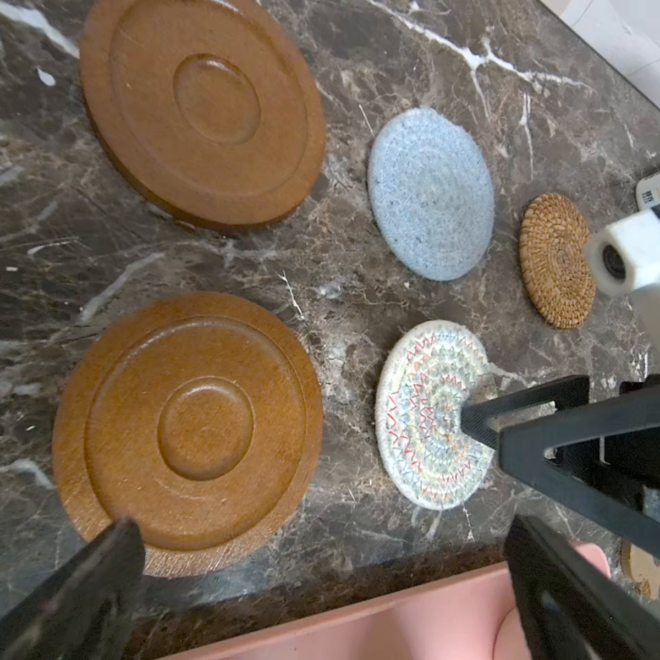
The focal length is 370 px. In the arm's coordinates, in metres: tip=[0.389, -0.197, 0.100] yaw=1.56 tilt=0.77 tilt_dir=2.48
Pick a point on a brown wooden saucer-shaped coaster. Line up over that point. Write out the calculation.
Brown wooden saucer-shaped coaster: pixel (188, 443)
Spot straight below the gripper: (234, 473)
Gap right in the picture ≈ -0.019 m
Gap up in the picture ≈ 0.014 m
Picture right, in the arm's axes = (cos(yaw), sin(yaw)) = (cos(1.56), sin(1.56)) = (0.011, 1.000)
Picture up, in the arm's axes = (-sin(yaw), cos(yaw)) = (-1.000, 0.011)
Move = gap right × picture right + gap up × picture up = -0.019 × (0.011, 1.000) + 0.014 × (-1.000, 0.011) = (-0.014, -0.019) m
Goal = tip + move = (0.389, -0.197) + (-0.014, -0.019) = (0.375, -0.216) m
Distance to move = √((-0.014)² + (-0.019)²) = 0.024 m
Lined up already (within 0.02 m)? 0.024 ≥ 0.02, so no
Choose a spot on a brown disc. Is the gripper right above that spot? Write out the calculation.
Brown disc: pixel (195, 76)
Spot straight below the gripper: (234, 473)
Gap right in the picture ≈ -0.023 m
Gap up in the picture ≈ 0.167 m
Picture right, in the arm's axes = (cos(yaw), sin(yaw)) = (cos(1.56), sin(1.56)) = (0.011, 1.000)
Picture up, in the arm's axes = (-sin(yaw), cos(yaw)) = (-1.000, 0.011)
Move = gap right × picture right + gap up × picture up = -0.023 × (0.011, 1.000) + 0.167 × (-1.000, 0.011) = (-0.167, -0.021) m
Goal = tip + move = (0.389, -0.197) + (-0.167, -0.021) = (0.222, -0.218) m
Distance to move = √((-0.167)² + (-0.021)²) = 0.168 m
Lined up (within 0.02 m)? 0.168 ≥ 0.02, so no
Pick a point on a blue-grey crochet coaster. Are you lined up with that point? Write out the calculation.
Blue-grey crochet coaster: pixel (426, 175)
Spot straight below the gripper: (234, 473)
Gap right in the picture ≈ 0.118 m
Gap up in the picture ≈ 0.158 m
Picture right, in the arm's axes = (cos(yaw), sin(yaw)) = (cos(1.56), sin(1.56)) = (0.011, 1.000)
Picture up, in the arm's axes = (-sin(yaw), cos(yaw)) = (-1.000, 0.011)
Move = gap right × picture right + gap up × picture up = 0.118 × (0.011, 1.000) + 0.158 × (-1.000, 0.011) = (-0.157, 0.120) m
Goal = tip + move = (0.389, -0.197) + (-0.157, 0.120) = (0.232, -0.077) m
Distance to move = √((-0.157)² + 0.120²) = 0.198 m
Lined up (within 0.02 m)? 0.198 ≥ 0.02, so no
